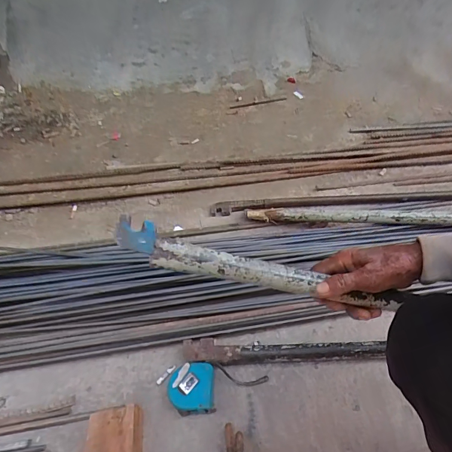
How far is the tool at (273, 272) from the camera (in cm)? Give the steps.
Edge pixels: (116, 230), (396, 310)
Actual size parallel to the image plane ~ 34.6 cm
Size in the image = sqrt((396 - 116)**2 + (310 - 230)**2) = 291 px
Focal length ~ 360 px
Distance = focal length * actual size / size in the image = 360 * 34.6 / 291 = 42.8 cm
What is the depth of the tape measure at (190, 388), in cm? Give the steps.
Edge pixels: (187, 362), (186, 415)
Actual size parallel to the image plane ~ 9.3 cm
Size in the image = sqrt((187 - 186)**2 + (415 - 362)**2) = 53 px
Distance = focal length * actual size / size in the image = 360 * 9.3 / 53 = 63.2 cm
